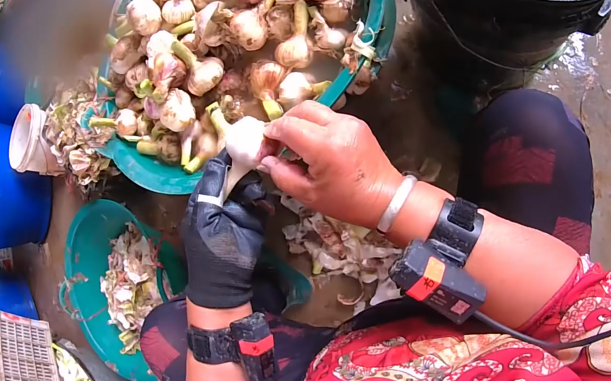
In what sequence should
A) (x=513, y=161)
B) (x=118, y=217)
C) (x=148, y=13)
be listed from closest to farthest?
(x=513, y=161), (x=148, y=13), (x=118, y=217)

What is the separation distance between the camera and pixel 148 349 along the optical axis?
37.1cm

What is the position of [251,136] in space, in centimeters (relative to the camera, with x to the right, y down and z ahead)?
(-4.8, -4.7, 28.0)

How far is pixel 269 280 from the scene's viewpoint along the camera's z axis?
0.605 metres

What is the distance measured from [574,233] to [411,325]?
0.181 metres

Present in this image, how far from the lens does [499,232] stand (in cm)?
21.9

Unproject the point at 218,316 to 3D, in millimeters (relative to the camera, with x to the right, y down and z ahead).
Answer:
(-85, 119, 285)

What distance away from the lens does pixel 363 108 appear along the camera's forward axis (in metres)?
0.734

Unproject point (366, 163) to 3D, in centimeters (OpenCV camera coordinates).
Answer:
(4.3, -1.9, 23.1)

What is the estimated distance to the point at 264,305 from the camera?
57.4cm

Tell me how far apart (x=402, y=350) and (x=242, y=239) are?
176 mm

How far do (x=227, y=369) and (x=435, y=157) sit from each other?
57.4cm

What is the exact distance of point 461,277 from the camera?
0.201m

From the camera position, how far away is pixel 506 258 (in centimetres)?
20.8

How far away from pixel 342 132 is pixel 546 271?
0.623 feet

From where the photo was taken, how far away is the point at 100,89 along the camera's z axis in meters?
0.533

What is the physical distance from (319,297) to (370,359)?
522 mm

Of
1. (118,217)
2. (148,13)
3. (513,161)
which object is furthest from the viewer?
(118,217)

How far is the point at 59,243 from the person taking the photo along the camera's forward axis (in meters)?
1.198

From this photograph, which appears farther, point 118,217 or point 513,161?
point 118,217

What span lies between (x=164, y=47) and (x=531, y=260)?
1.703 ft
